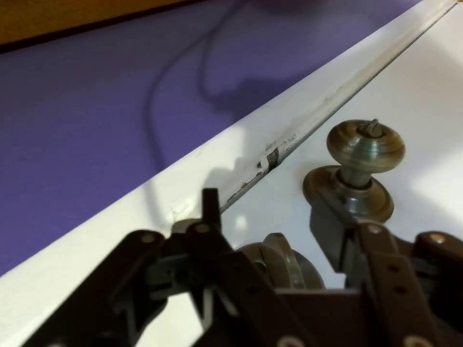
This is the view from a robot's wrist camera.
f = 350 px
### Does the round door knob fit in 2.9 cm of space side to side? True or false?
False

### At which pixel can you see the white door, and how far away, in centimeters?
452,193, 29.2 cm

